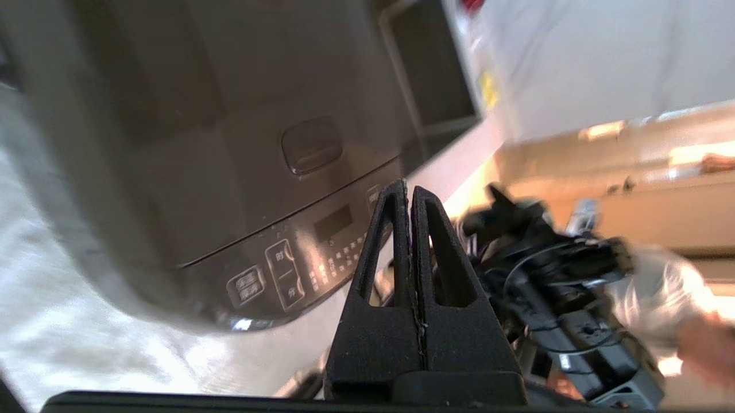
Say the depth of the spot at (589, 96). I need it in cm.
Estimated at 101.6 cm.
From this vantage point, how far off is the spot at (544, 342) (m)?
About 0.608 m.
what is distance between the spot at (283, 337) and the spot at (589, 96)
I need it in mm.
1010 mm
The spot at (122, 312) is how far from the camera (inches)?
About 13.3 in.
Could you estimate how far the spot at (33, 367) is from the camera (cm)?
Depth: 28.8 cm.
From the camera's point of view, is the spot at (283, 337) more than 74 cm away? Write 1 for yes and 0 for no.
0
